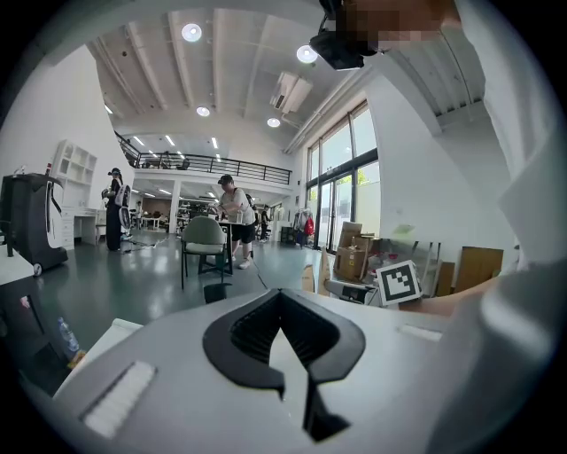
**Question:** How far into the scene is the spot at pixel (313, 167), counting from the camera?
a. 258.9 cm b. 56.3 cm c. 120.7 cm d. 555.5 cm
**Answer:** d

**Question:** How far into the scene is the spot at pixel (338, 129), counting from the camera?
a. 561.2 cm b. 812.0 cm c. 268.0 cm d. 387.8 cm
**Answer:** d

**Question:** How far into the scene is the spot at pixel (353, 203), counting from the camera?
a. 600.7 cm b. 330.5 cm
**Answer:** b

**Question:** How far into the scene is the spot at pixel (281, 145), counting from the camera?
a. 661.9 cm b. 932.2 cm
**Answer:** a

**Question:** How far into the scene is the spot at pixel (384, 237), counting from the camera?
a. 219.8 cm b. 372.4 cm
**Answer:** a

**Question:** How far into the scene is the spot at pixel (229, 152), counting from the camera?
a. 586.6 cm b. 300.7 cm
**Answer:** a

